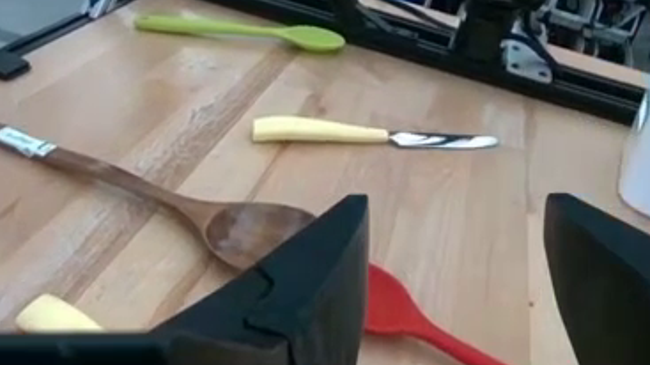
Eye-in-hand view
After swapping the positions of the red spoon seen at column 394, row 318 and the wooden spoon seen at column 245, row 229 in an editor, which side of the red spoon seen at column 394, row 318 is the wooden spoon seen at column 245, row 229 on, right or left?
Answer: right
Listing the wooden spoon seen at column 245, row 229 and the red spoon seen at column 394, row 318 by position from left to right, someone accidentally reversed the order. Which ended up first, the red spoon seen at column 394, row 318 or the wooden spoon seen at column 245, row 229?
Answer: the red spoon
